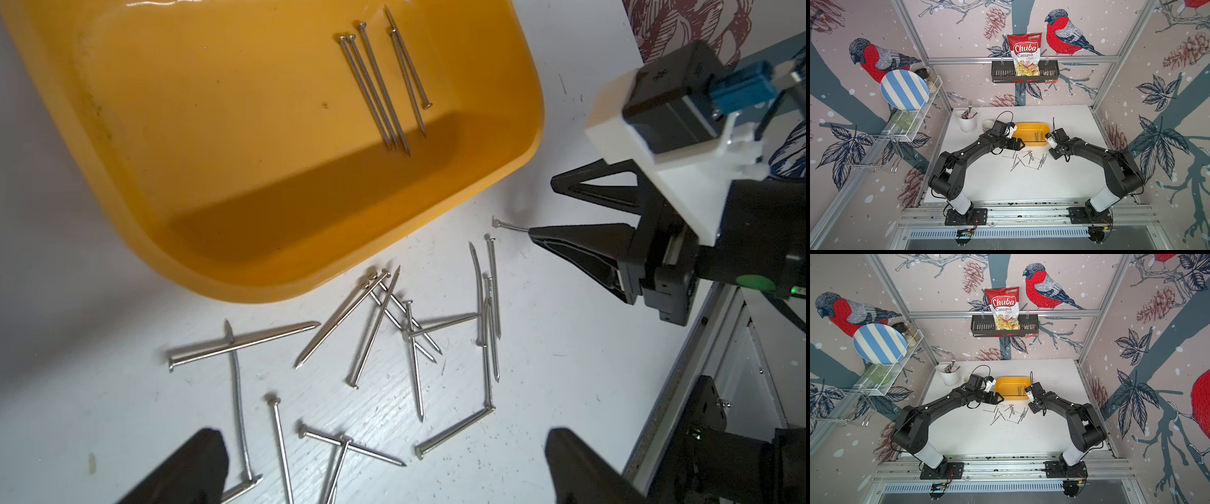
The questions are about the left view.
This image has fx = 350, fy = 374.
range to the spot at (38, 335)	0.134 m
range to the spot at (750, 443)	0.376 m
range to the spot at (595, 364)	0.344 m
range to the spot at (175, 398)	0.157 m
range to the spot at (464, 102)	0.269 m
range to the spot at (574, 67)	0.392 m
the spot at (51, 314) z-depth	0.136 m
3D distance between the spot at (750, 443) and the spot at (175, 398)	0.527 m
